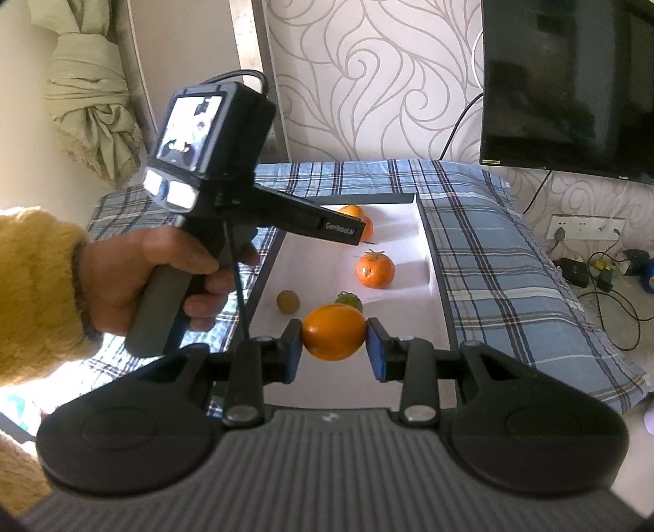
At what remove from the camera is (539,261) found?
32.7 centimetres

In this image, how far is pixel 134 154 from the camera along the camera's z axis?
650 mm

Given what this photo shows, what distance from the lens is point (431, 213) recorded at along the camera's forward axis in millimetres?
422

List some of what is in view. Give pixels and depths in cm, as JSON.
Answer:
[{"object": "desk", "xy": [490, 228], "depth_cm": 37.6}]

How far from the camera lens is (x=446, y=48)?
510mm

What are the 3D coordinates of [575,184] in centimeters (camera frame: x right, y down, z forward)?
(67.9, -18.7, 63.1)

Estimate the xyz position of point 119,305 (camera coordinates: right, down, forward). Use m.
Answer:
(-0.141, 0.036, 0.164)

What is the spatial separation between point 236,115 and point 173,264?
0.303 feet

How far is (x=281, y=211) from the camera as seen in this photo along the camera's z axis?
0.179 m

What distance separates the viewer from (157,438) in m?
0.044

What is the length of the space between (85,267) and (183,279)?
7.1 centimetres

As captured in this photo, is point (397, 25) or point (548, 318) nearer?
point (548, 318)

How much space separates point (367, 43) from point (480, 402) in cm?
67.5

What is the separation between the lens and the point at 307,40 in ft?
1.776

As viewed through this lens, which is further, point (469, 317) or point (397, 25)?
point (397, 25)

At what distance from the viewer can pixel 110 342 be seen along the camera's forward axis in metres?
0.273

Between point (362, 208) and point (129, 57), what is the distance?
707 millimetres

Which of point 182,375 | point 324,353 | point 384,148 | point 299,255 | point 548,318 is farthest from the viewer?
point 384,148
